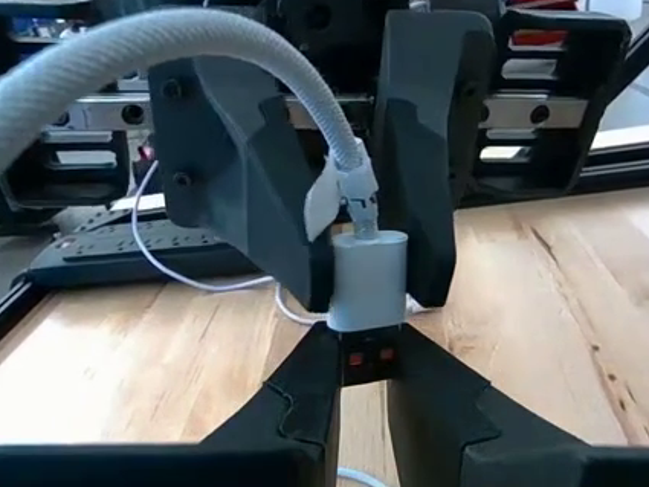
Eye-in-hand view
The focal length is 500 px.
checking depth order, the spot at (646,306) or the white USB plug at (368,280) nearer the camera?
white USB plug at (368,280)

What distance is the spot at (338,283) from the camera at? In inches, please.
3.3

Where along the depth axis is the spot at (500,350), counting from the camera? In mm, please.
331

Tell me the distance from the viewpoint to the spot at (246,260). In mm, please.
465

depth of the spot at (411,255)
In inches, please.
3.4

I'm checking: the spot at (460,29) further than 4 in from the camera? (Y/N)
Y

